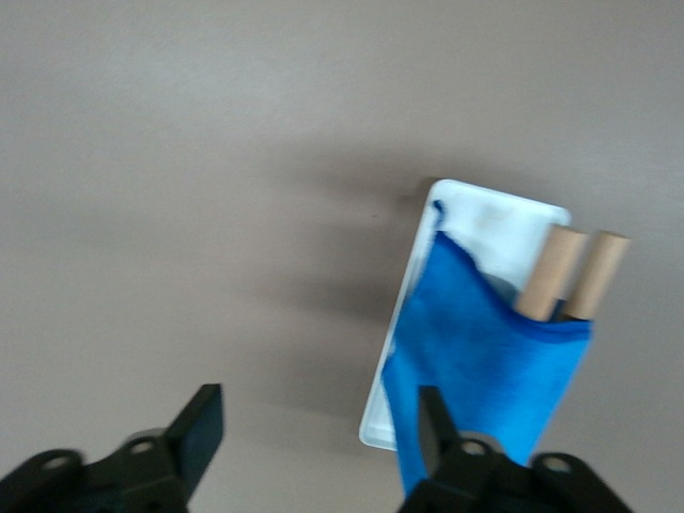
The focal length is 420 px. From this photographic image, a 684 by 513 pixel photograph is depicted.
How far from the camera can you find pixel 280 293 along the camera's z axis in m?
0.338

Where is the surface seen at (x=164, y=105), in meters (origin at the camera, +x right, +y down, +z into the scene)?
(-0.132, -0.114, 0.300)

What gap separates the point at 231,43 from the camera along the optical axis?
0.950 feet

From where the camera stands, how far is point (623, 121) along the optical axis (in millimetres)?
303

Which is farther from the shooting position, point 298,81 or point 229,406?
point 229,406

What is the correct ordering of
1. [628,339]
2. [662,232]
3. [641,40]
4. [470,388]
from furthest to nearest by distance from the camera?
1. [628,339]
2. [662,232]
3. [641,40]
4. [470,388]

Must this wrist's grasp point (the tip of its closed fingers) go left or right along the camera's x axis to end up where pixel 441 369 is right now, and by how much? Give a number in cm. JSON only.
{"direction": "right", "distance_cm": 6.8}

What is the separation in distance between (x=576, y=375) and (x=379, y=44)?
1.035ft

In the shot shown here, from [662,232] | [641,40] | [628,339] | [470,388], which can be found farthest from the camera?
[628,339]

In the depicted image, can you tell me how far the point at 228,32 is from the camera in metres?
0.288

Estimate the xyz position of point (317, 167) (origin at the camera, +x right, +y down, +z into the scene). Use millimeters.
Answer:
(-21, -71, 312)

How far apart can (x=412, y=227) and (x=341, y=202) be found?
0.191 ft

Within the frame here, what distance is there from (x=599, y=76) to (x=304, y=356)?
31.1 centimetres

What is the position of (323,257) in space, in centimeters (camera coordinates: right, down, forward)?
(-1.8, -0.3, 33.0)

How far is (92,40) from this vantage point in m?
0.289

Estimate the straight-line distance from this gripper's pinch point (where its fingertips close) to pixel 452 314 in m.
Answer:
0.112

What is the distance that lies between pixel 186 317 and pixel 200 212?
0.090 meters

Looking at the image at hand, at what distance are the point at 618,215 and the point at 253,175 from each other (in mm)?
284

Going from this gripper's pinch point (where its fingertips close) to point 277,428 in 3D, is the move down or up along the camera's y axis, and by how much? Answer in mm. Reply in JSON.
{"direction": "down", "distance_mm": 88}

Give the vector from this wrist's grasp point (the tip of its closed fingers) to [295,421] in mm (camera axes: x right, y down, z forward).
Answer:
(-34, 82, 206)

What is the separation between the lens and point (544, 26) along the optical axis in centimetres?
28.7

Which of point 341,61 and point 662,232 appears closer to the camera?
point 341,61

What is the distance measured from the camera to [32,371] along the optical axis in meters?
0.356

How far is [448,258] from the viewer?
0.256 metres

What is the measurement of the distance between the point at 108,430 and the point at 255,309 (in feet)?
0.602

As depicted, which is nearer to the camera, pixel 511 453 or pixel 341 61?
pixel 511 453

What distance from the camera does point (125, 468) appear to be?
0.102m
